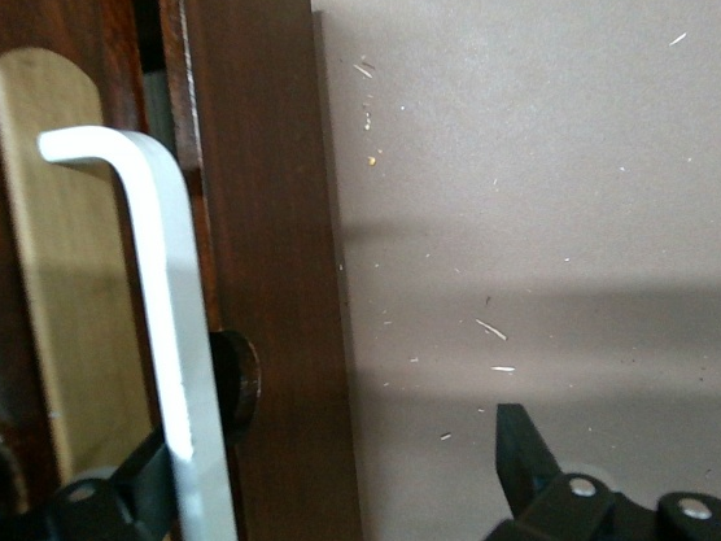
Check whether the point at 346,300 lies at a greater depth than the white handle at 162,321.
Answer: yep
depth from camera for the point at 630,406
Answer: 23.2 centimetres
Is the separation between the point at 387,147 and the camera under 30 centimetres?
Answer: yep
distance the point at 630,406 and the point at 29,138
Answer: 25.3 centimetres
